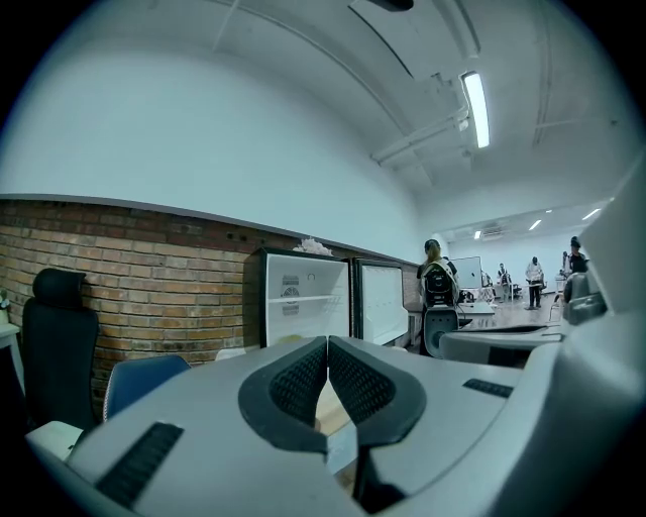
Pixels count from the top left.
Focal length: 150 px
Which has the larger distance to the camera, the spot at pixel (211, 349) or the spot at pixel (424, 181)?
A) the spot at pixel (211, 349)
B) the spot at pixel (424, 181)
B) the spot at pixel (424, 181)
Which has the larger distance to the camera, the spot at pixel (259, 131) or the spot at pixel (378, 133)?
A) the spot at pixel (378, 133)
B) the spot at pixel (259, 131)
A) the spot at pixel (378, 133)
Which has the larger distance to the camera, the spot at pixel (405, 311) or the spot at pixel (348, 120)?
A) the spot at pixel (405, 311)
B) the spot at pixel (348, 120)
B) the spot at pixel (348, 120)
